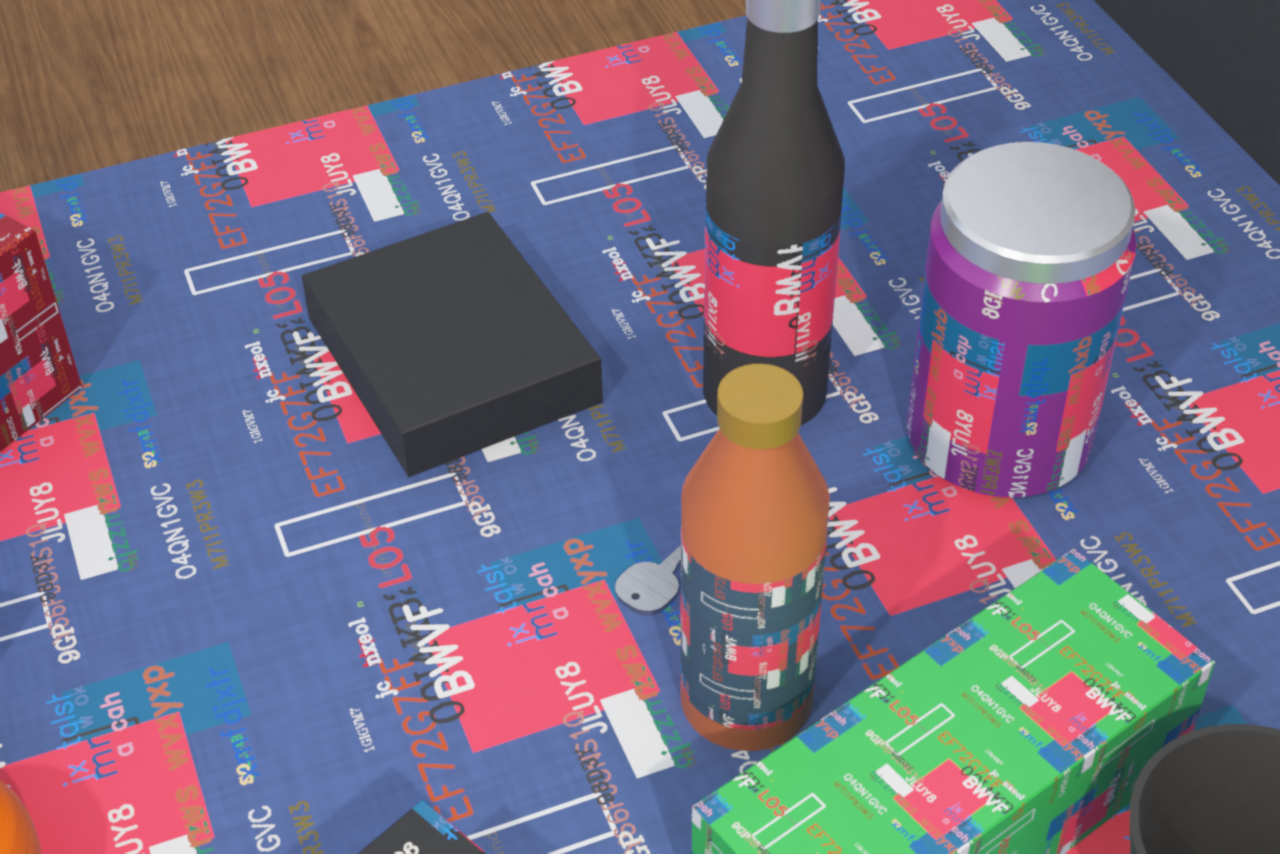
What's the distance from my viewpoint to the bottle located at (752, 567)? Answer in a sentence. The picture puts the bottle located at (752, 567) at a depth of 717 mm.
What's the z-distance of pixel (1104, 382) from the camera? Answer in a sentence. The picture puts pixel (1104, 382) at a depth of 866 mm.
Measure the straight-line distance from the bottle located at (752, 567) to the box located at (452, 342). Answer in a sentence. The direct distance between the bottle located at (752, 567) and the box located at (452, 342) works out to 263 mm.
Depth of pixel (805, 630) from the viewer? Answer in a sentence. Pixel (805, 630) lies at roughly 757 mm from the camera.
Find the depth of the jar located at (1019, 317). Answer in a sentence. From the lens, the jar located at (1019, 317) is about 811 mm away.
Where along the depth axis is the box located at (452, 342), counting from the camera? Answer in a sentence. Relative to the camera, the box located at (452, 342) sits at a depth of 927 mm.
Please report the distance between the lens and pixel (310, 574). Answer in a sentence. The distance from the camera to pixel (310, 574) comes out to 868 mm.
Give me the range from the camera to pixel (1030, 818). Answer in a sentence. Seen from the camera, pixel (1030, 818) lies at a depth of 714 mm.
